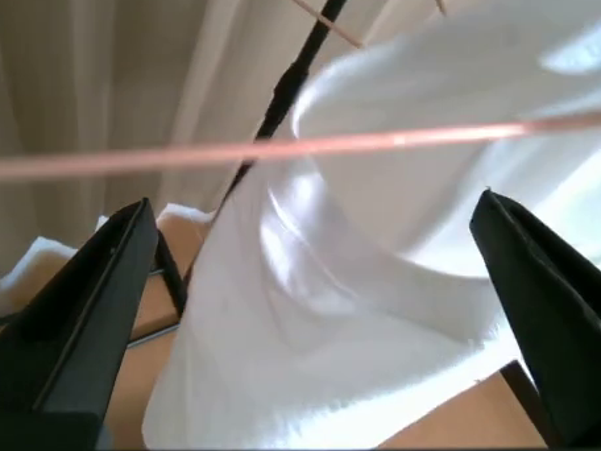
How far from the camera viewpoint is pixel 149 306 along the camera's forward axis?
44.48 inches

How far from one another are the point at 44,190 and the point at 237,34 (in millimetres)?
500

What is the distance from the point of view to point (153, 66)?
685 mm

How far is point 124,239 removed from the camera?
0.423 ft

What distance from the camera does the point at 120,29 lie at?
0.606 m

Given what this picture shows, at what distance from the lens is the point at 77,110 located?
2.269 feet

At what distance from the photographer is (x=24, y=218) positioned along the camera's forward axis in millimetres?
873

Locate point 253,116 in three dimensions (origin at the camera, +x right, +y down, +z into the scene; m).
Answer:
(-0.097, -0.222, 0.876)

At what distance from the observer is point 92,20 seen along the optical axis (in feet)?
1.889

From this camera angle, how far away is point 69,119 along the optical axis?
701 millimetres

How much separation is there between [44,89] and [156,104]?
180 millimetres

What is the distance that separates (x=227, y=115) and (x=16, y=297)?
2.268 ft

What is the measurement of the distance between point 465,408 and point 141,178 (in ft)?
4.033

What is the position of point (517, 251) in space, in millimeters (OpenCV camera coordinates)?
(70, 8, 141)

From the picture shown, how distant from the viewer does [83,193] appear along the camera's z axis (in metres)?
0.893

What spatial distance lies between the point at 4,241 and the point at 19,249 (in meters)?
0.060

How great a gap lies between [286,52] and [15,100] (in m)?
0.445

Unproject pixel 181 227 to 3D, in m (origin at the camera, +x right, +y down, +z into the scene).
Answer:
(-0.357, 0.006, 1.271)
